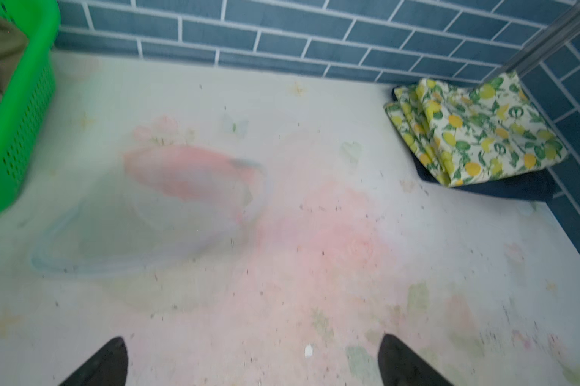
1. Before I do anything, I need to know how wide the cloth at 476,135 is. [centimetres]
Around 21.2 centimetres, I'd say.
